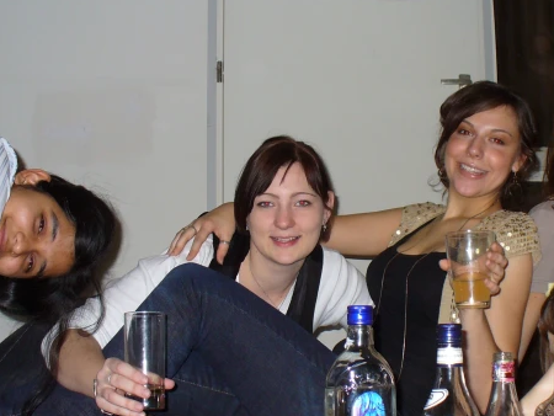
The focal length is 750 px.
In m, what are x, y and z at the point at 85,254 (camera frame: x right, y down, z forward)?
(-0.42, 0.10, 1.71)

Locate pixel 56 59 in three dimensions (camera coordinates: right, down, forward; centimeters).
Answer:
(-90, -60, 318)

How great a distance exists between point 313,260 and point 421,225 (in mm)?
462

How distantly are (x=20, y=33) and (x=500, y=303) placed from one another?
2300mm

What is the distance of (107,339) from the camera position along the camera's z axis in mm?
1724

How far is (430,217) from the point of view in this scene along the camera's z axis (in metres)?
2.21

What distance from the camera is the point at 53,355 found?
171cm

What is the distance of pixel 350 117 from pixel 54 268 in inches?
72.0

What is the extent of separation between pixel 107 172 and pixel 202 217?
3.88ft

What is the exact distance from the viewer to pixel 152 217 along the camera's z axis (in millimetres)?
3140

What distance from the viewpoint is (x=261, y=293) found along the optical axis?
1928 mm

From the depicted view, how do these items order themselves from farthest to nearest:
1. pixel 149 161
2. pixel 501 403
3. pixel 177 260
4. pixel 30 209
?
pixel 149 161, pixel 177 260, pixel 30 209, pixel 501 403

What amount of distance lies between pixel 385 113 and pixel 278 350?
75.4 inches

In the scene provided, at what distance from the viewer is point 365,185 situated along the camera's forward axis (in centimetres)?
321

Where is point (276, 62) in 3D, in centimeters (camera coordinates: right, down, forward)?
(0, -62, 322)

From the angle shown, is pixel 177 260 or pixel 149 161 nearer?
pixel 177 260

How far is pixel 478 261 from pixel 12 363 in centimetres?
116

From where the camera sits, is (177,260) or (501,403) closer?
(501,403)

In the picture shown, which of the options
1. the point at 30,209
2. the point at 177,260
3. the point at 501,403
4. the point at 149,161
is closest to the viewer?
the point at 501,403

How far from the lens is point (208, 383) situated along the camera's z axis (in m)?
1.67

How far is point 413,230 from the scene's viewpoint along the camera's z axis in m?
2.20

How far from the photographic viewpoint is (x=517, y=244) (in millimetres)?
1829

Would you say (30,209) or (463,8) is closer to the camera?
(30,209)
